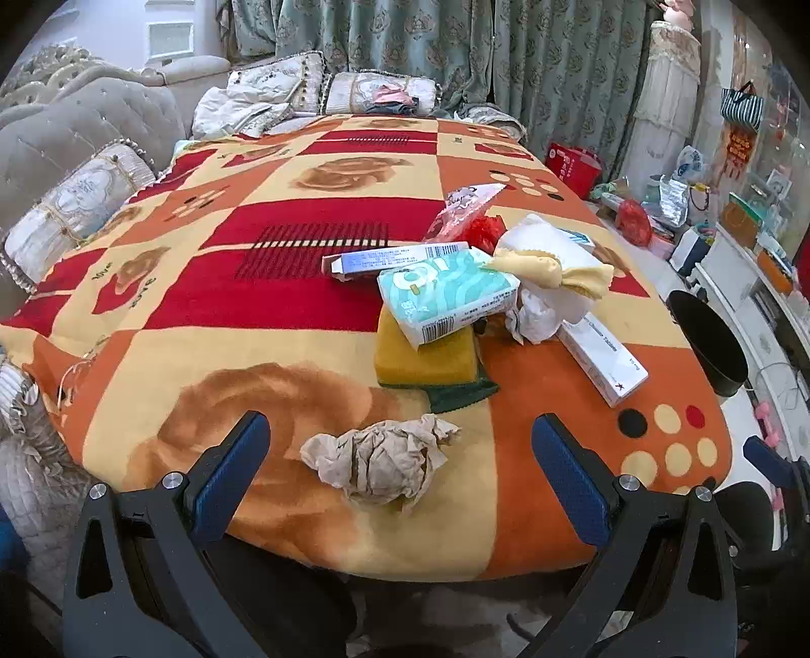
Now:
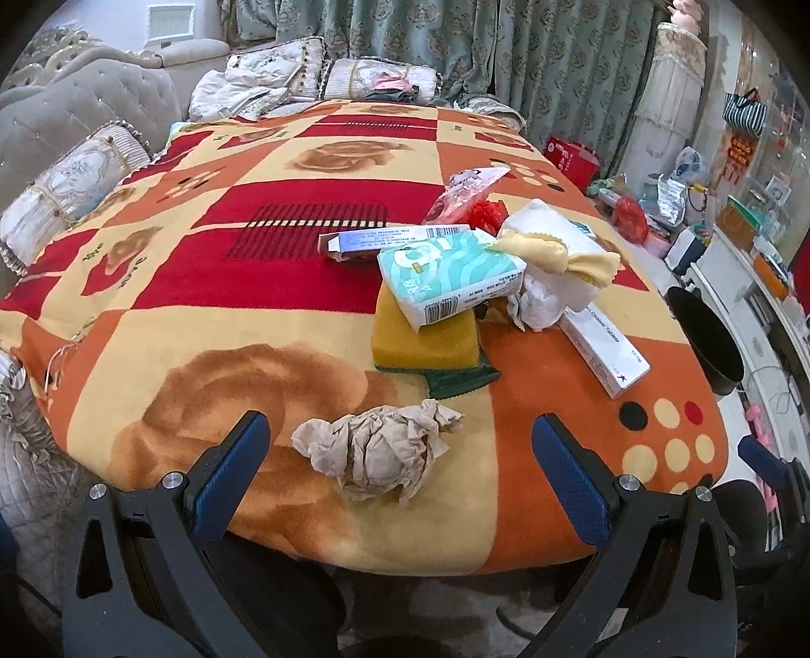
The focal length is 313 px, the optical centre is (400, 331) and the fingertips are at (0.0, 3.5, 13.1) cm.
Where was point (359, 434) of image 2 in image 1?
[362, 448]
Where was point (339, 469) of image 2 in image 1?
[345, 480]
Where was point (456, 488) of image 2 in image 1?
[456, 497]
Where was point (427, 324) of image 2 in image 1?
[425, 343]
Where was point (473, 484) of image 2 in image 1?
[473, 493]
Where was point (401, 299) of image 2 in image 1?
[399, 320]
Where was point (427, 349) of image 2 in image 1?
[426, 366]
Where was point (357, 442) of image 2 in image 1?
[361, 455]
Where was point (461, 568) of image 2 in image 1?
[464, 573]
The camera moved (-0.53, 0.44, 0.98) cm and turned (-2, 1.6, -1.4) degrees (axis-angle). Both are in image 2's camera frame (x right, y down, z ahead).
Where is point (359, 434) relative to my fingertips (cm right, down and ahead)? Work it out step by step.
In image 1: (362, 448)
Lens distortion: small
Corrected for the turn = (362, 448) rotated by (2, -1.6, 1.4) degrees = (351, 435)
Parallax in x = 351 - 359 = -8 px, too small to triangulate
Depth ≈ 14.2 cm
Right of the camera ≈ -2.0 cm
Down from the camera ≈ 4.9 cm
From the fingertips = (right, down, depth) - fingertips = (-2.0, 4.9, 14.2) - (0.0, 3.5, 13.1) = (-2.0, 1.4, 1.1) cm
Between the fingers? maybe
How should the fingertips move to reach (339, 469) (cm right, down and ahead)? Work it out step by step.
In image 1: (345, 480)
Lens distortion: small
Corrected for the turn = (345, 480) rotated by (2, -1.6, 1.4) degrees = (333, 466)
Parallax in x = 333 - 339 = -6 px, too small to triangulate
Depth ≈ 13.6 cm
Right of the camera ≈ -2.9 cm
Down from the camera ≈ 6.6 cm
From the fingertips = (right, down, depth) - fingertips = (-2.9, 6.6, 13.6) - (0.0, 3.5, 13.1) = (-2.9, 3.1, 0.5) cm
Between the fingers? no
